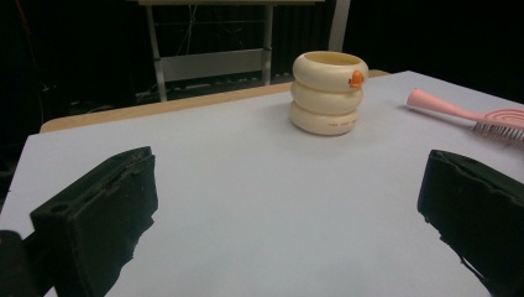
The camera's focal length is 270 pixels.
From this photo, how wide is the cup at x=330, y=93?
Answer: about 9.8 cm
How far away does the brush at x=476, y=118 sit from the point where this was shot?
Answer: about 40.5 cm
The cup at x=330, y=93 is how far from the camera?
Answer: about 35.0 cm
